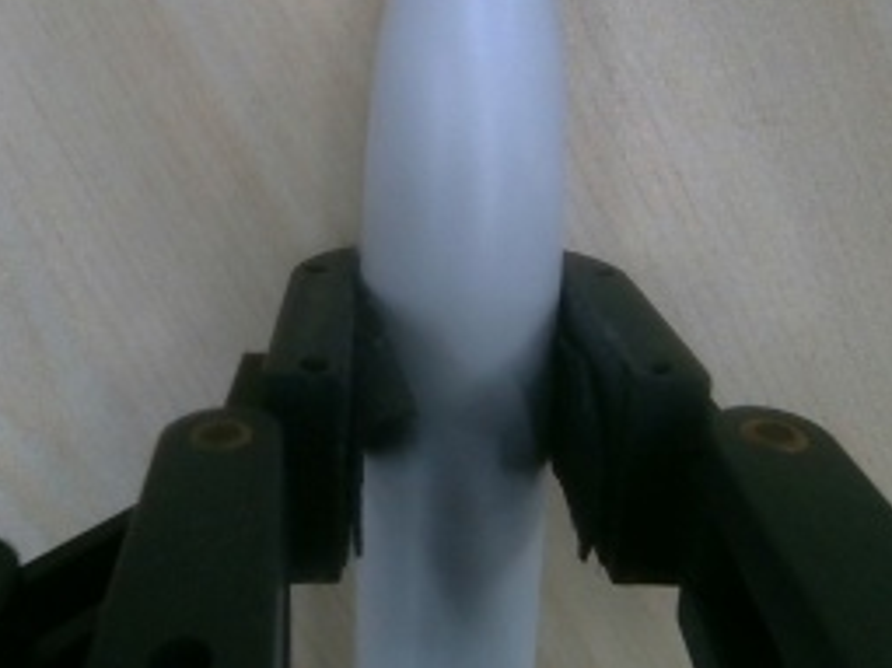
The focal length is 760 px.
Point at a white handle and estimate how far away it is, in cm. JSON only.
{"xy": [463, 190], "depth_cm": 8.2}
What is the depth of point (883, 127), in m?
0.107
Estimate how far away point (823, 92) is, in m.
0.106
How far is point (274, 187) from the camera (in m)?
0.108
